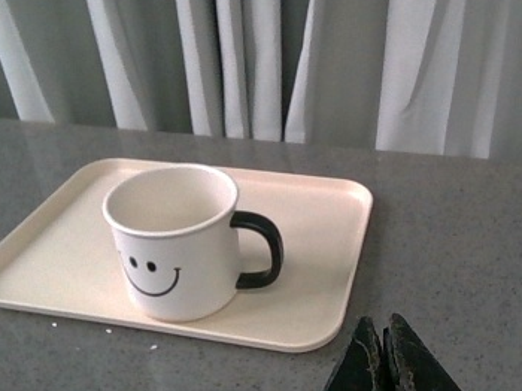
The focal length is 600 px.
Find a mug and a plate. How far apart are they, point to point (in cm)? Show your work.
Mug: at (172, 278), depth ~ 40.9 cm
Plate: at (55, 266), depth ~ 49.7 cm
Gap across the image ~ 12.2 cm
Depth gap = 49.7 - 40.9 = 8.8 cm
Total distance = sqrt(gap across the image**2 + depth gap**2) = sqrt(12.2**2 + 8.8**2) = 15.0 cm
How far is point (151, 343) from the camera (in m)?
0.426
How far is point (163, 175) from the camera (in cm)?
45.9
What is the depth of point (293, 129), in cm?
68.7
